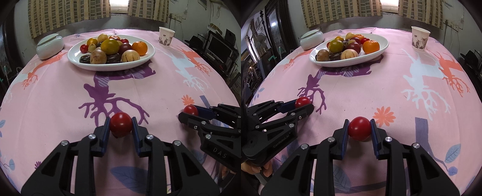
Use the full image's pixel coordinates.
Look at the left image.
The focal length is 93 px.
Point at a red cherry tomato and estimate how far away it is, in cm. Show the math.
Pixel: (120, 124)
Edges: (115, 113), (126, 135)
Size in pixels = √((126 - 115)² + (135 - 113)²) = 25 px
Physical size ≈ 3.0 cm
Depth = focal length × physical size / size in pixels = 93 × 3.0 / 25 = 11.2 cm
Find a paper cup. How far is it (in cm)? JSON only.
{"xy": [166, 37], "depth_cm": 29.1}
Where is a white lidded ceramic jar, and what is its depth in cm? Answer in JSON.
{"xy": [49, 46], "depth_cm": 24.5}
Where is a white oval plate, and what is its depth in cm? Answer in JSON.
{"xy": [72, 59], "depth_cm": 18.8}
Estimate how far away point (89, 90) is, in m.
0.164
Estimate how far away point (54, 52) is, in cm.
27.5
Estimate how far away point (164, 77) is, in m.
0.193
